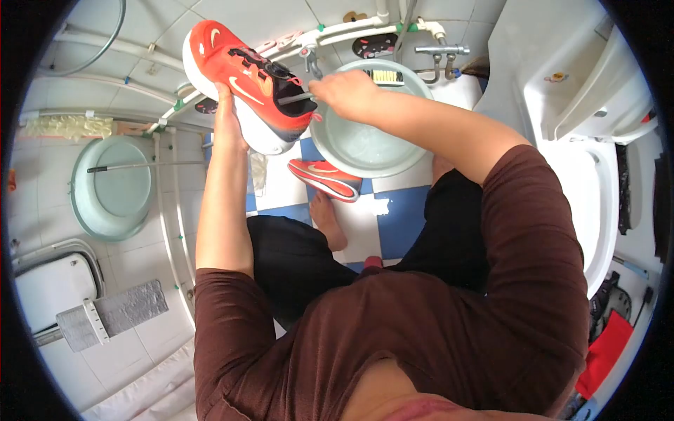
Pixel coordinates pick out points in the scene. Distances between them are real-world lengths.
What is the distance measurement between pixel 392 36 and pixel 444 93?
30.9 cm

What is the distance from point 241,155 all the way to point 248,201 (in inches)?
24.04

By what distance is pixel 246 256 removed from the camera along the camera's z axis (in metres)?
0.32

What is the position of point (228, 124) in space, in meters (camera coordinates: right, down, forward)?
(-0.167, -0.128, 0.283)

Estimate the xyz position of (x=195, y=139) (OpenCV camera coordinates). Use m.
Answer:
(-0.585, -0.282, 0.715)

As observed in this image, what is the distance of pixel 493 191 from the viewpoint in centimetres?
19.9

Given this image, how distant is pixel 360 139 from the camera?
730 millimetres

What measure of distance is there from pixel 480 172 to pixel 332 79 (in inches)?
10.15

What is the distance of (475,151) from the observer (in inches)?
8.51

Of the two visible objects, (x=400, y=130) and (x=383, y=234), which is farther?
(x=383, y=234)

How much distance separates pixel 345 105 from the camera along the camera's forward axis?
294 millimetres

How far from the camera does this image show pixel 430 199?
412 millimetres

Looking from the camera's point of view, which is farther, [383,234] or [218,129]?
[383,234]

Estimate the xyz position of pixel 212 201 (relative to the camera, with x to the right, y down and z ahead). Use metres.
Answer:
(-0.195, -0.010, 0.296)

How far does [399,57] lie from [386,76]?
1.287 ft

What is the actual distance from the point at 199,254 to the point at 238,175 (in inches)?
5.76

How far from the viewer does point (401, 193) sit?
706 millimetres

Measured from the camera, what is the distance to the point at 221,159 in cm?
29.4

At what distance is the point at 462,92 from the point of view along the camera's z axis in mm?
624

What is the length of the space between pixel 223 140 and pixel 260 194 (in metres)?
0.56
